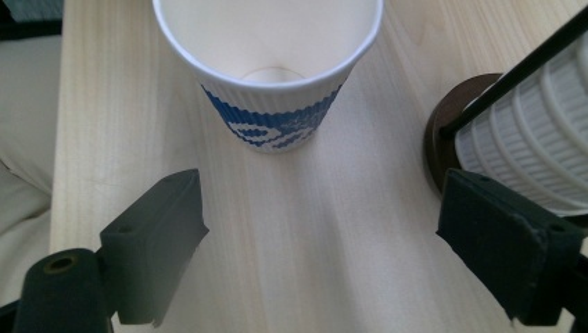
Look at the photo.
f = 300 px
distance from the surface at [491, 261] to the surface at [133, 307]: 9cm
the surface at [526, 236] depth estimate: 6cm
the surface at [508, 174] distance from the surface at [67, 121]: 24cm
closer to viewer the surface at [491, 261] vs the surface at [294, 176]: The surface at [491, 261]
